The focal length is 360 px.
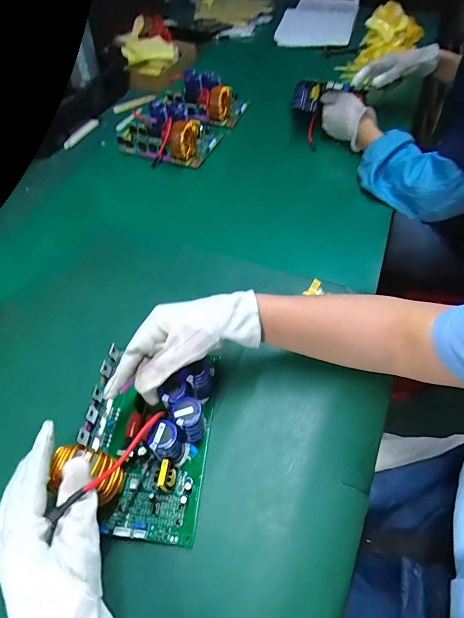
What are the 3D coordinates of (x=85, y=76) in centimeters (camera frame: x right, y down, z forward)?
(-33.8, -53.7, 83.2)

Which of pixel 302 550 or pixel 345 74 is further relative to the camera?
pixel 345 74

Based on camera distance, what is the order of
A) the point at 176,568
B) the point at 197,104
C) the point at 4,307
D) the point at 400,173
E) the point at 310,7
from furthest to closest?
the point at 310,7 → the point at 197,104 → the point at 400,173 → the point at 4,307 → the point at 176,568

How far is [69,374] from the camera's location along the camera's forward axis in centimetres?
47.5

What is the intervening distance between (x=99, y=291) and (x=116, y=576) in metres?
0.383

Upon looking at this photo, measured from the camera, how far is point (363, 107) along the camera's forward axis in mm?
669

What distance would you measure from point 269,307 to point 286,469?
6.58 inches

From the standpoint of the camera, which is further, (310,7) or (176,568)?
(310,7)

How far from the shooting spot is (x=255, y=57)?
3.385 ft

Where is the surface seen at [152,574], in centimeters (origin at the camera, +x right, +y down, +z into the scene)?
(-7.1, 23.6, 32.1)

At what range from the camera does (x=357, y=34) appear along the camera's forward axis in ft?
3.082

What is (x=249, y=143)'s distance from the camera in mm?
792

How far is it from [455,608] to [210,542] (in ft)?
0.670

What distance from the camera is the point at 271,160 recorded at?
78.3 centimetres

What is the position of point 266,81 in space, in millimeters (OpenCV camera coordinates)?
(93, -617, 980)

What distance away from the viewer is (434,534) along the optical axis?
0.412m

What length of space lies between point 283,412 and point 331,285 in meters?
0.206

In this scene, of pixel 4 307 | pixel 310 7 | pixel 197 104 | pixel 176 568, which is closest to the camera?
pixel 176 568

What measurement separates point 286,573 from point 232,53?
125.0cm

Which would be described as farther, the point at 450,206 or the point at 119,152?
the point at 119,152

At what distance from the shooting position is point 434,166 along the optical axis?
556 mm

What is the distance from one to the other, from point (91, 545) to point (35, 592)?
0.040 metres

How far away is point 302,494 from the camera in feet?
1.174
